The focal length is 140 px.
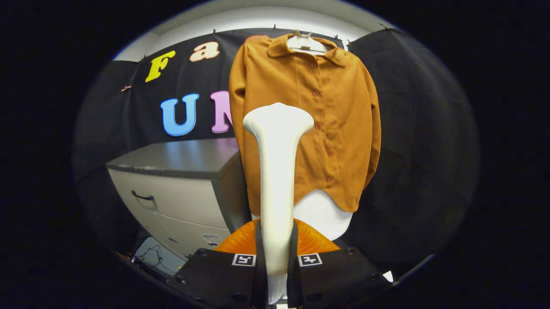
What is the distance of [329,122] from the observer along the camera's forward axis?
354 mm

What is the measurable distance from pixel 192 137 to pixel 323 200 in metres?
0.91

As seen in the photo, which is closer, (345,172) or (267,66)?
(267,66)

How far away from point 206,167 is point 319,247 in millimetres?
230

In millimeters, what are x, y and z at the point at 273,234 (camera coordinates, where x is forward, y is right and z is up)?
(102, -4, -71)

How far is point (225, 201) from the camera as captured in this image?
244 millimetres

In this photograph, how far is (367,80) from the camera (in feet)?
1.06

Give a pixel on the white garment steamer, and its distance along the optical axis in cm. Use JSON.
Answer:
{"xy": [278, 171], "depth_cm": 11.9}

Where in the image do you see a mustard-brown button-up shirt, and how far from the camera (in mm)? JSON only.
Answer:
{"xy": [326, 115], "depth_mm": 349}

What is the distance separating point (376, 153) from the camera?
0.41 meters

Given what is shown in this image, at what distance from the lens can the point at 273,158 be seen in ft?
0.40

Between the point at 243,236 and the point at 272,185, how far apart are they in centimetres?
5.6

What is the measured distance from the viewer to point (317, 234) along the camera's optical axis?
10.1 centimetres

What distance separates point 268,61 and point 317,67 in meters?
0.14

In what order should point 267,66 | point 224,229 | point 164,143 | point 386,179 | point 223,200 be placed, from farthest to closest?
point 386,179, point 164,143, point 267,66, point 224,229, point 223,200

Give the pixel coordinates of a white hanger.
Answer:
[306, 42]

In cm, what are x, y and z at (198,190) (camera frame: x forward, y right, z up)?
(23.1, -15.1, -6.7)

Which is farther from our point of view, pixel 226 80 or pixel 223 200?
pixel 226 80

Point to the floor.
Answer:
(148, 245)

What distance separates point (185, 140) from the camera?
2.703ft

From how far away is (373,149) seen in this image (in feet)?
1.32
